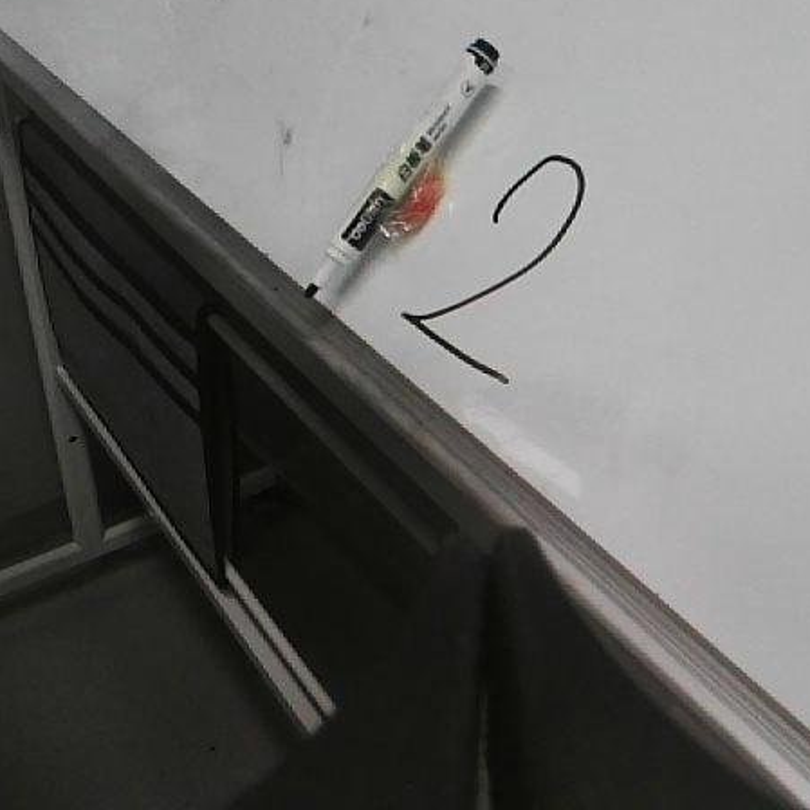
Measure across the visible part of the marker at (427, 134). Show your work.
True span ~ 13.7 cm
Edge pixels: (308, 297), (492, 45)
Apparent span = sqrt((492 - 308)**2 + (297 - 45)**2) = 312 px
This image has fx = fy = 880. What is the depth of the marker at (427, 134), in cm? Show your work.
Distance = focal length * true span / apparent span = 880 * 13.7 / 312 = 38.6 cm
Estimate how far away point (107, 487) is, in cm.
129.3
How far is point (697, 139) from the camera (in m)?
0.340
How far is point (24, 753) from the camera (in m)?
1.137
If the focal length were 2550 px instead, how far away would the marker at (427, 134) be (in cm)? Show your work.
Distance = focal length * true span / apparent span = 2550 * 13.7 / 312 = 112.0 cm
